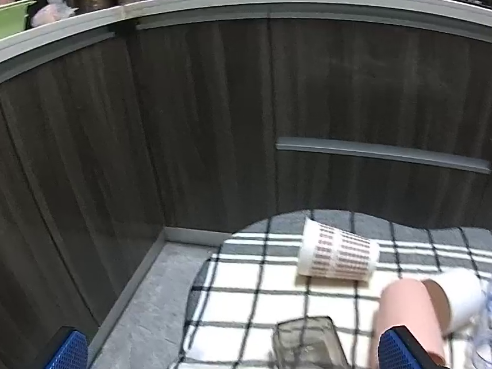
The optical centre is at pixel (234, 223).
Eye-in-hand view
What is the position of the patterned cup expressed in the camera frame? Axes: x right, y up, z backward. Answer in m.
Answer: (0.124, -0.027, -0.402)
